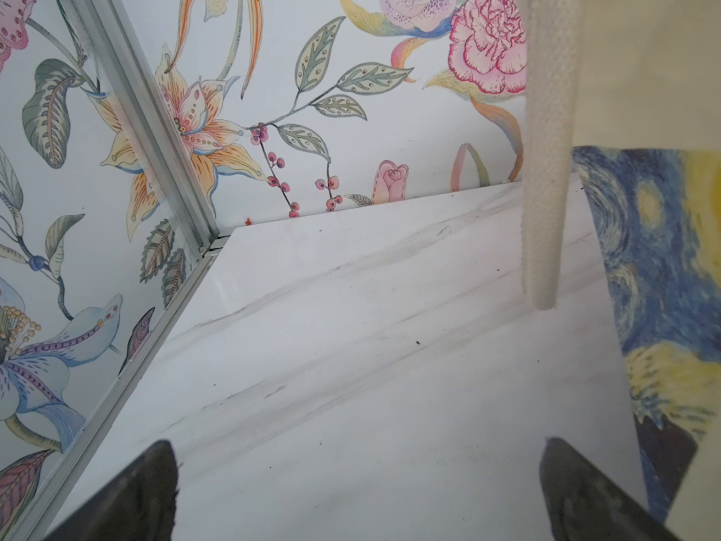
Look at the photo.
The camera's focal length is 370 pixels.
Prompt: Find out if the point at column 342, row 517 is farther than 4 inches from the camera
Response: Yes.

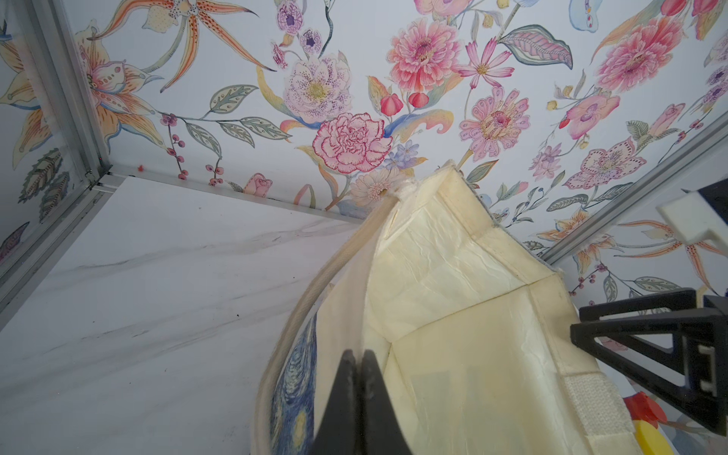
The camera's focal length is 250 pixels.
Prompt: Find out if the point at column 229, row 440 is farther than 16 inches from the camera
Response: No.

